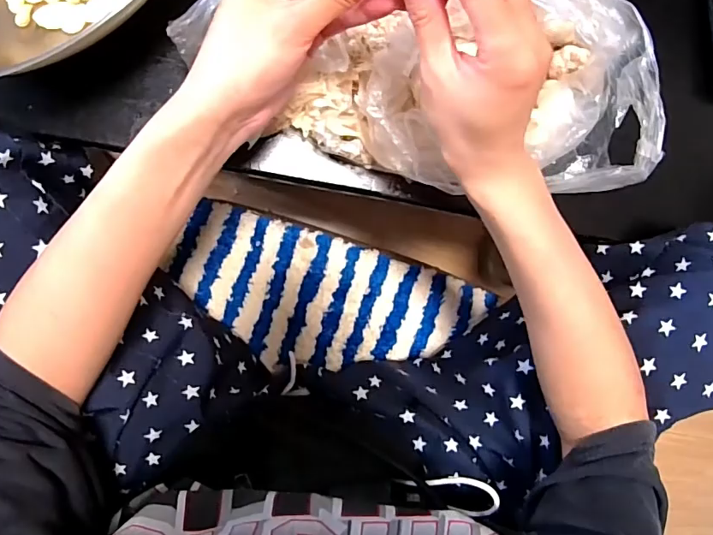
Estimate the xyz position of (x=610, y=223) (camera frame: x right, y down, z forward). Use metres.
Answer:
(0.213, -0.041, 0.406)

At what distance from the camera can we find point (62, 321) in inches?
9.83

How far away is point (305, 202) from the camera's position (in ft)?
2.564

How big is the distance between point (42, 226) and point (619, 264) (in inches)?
16.87

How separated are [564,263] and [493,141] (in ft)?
0.292

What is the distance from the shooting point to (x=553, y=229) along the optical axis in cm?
27.9

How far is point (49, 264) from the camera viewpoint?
0.244 m

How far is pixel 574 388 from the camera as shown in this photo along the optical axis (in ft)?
0.994

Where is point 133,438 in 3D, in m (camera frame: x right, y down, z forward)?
(-0.165, 0.126, 0.353)

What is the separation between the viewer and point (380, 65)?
0.301 meters

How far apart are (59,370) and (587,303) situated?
12.06 inches

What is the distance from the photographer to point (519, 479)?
38.5 cm

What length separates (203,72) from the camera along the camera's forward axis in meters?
0.228

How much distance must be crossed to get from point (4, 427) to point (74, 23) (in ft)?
0.886

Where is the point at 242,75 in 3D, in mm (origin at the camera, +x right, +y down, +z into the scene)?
(-50, -88, 224)

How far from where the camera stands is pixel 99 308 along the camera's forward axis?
0.848ft

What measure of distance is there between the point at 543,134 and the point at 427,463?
27.6 centimetres

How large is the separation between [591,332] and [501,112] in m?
0.147

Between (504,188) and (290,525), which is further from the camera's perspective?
(504,188)
